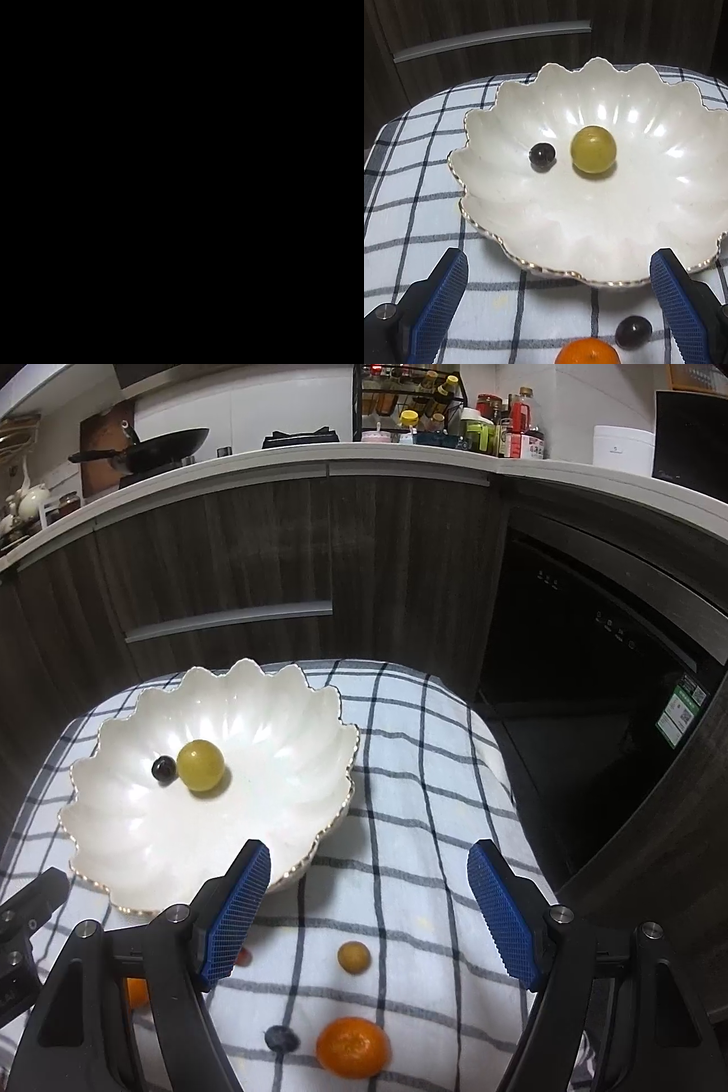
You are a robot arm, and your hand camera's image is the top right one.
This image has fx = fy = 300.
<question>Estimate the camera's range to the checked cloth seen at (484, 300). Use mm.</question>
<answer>roughly 235 millimetres</answer>
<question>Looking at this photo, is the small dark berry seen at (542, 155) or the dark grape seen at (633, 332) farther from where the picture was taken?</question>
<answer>the small dark berry</answer>
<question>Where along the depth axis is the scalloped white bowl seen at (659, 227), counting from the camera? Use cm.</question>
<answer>roughly 25.9 centimetres</answer>
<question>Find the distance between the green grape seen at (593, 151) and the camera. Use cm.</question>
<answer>roughly 28.3 centimetres</answer>
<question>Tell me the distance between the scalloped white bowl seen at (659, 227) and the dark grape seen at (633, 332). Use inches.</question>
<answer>roughly 4.2 inches</answer>
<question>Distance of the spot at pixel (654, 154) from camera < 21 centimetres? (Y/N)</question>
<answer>N</answer>
